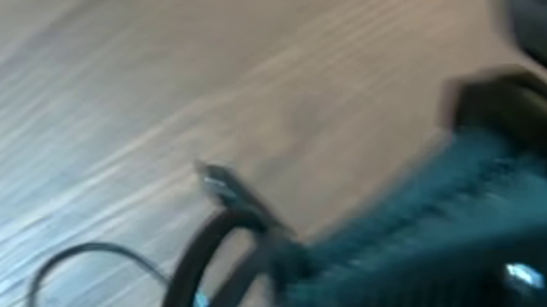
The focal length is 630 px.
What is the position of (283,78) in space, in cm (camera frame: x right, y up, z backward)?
(0.6, 6.2, -53.4)

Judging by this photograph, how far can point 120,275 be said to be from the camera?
0.437 meters

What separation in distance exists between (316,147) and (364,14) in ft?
0.455

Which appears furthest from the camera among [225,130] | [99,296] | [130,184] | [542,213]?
[225,130]

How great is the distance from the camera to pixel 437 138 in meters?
0.572

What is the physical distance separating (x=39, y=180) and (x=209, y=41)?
0.180m

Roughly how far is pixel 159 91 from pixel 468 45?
0.977 ft

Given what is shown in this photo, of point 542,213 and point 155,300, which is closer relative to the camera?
point 542,213

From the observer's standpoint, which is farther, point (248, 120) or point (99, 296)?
point (248, 120)

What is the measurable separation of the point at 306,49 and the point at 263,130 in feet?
0.283

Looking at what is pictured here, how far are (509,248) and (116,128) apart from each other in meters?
0.353

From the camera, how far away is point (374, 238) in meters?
0.174

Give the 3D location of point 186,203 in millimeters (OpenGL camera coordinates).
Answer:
(-66, -38, -471)

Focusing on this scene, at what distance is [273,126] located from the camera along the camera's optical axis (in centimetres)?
51.7

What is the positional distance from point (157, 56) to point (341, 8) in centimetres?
17.6

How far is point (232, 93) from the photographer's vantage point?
1.681 ft

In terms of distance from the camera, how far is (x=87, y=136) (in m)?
0.457

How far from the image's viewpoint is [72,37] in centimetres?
47.6

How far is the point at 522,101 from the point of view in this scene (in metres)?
0.199

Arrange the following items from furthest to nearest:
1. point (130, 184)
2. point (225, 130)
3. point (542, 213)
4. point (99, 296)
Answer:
1. point (225, 130)
2. point (130, 184)
3. point (99, 296)
4. point (542, 213)

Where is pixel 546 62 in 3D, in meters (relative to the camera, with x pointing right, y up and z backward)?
(0.073, 0.024, -0.185)

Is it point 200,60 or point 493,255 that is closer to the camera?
point 493,255

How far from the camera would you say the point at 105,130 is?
46.4cm
